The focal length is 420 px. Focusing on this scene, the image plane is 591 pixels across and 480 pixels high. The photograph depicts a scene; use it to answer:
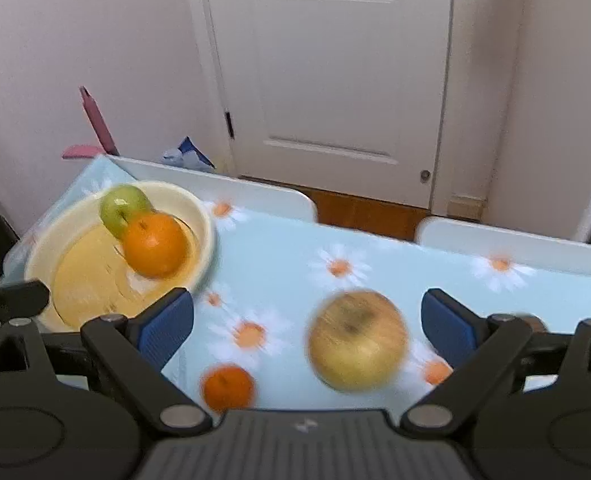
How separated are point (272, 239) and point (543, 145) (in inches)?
19.95

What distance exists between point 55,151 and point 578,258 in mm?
1045

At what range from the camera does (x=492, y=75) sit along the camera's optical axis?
40.62 inches

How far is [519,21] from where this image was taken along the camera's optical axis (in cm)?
88.8

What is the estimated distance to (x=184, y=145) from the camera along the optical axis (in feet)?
4.574

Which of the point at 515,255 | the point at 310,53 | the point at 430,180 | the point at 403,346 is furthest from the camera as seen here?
the point at 430,180

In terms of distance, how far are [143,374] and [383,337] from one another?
21.7 cm

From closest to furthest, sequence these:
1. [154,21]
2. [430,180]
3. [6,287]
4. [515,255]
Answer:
[6,287] → [515,255] → [154,21] → [430,180]

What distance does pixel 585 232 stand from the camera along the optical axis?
0.391m

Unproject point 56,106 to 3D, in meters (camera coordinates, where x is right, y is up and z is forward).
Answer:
(-0.577, 0.305, 0.859)

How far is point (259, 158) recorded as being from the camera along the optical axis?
160.1 cm

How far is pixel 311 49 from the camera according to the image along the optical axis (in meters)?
1.189

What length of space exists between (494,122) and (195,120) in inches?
39.62

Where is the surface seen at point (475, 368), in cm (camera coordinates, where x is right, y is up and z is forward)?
(3.4, -2.5, 7.2)

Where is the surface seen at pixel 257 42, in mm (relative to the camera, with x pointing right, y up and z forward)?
(-123, 627, 1234)

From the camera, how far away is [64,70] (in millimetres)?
844

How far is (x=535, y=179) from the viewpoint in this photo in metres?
0.649

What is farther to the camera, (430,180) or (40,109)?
(430,180)

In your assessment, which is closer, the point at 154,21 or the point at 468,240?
the point at 468,240

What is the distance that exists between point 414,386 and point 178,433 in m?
0.276

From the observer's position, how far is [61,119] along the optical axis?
0.886 m

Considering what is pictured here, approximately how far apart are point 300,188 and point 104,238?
1.243 meters

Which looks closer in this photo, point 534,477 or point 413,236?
point 534,477
